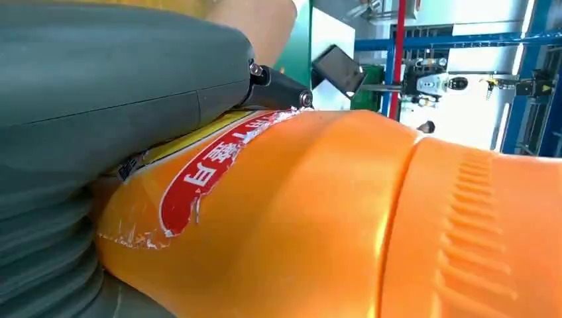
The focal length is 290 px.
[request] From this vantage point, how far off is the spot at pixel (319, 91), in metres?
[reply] 0.912m.
